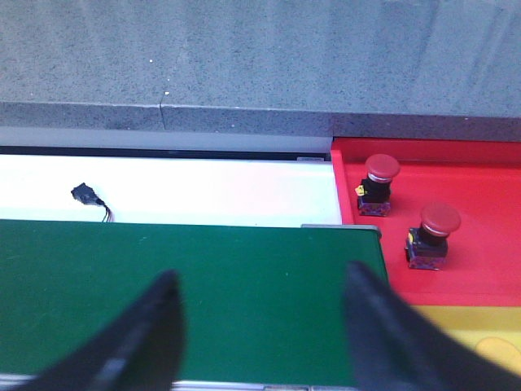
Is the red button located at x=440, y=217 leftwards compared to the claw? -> no
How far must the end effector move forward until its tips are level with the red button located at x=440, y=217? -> 10.0 inches
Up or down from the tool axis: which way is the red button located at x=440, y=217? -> down
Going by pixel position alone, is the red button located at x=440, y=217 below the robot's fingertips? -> no
